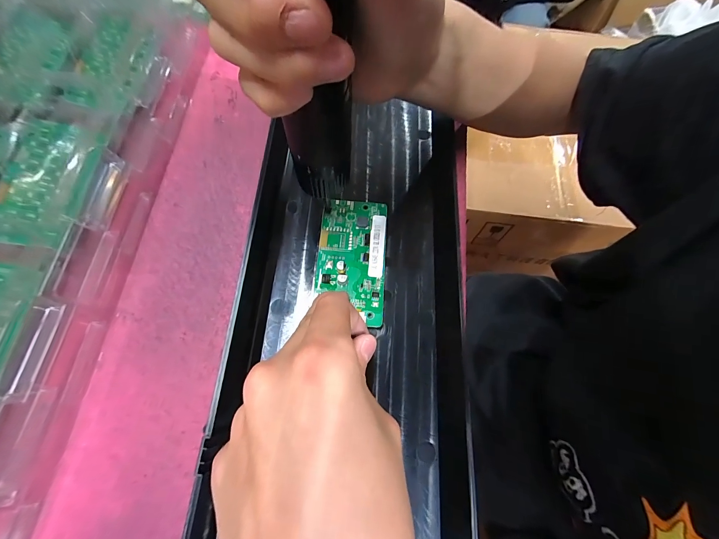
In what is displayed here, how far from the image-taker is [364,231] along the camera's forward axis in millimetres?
229

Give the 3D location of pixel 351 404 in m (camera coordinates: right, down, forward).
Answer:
(-0.003, 0.046, 0.105)

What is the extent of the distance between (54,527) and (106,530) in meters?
0.027

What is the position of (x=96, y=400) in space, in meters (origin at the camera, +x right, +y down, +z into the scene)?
(-0.162, 0.081, 0.191)

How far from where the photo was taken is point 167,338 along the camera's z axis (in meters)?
0.205

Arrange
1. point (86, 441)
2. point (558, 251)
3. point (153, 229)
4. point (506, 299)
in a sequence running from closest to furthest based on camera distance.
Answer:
point (86, 441) < point (153, 229) < point (506, 299) < point (558, 251)

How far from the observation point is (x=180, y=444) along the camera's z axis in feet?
0.601

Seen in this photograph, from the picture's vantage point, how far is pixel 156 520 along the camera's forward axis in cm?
17.0

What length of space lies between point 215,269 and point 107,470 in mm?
130

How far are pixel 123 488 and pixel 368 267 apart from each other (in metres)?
0.192

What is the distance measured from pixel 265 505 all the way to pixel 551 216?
605 mm

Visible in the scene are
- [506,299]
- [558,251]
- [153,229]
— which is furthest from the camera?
[558,251]

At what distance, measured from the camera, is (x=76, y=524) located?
0.548ft

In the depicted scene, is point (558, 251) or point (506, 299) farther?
point (558, 251)

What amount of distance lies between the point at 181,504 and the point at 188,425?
0.131 feet

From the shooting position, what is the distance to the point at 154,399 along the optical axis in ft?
0.627

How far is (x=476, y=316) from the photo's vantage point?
0.403 meters

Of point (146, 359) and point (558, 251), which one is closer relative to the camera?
point (146, 359)

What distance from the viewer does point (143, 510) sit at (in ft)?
0.559

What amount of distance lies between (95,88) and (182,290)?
0.588ft

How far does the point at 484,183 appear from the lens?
573 mm

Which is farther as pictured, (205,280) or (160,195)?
(160,195)

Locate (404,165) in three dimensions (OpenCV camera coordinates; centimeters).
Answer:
(3.8, -8.9, 26.4)
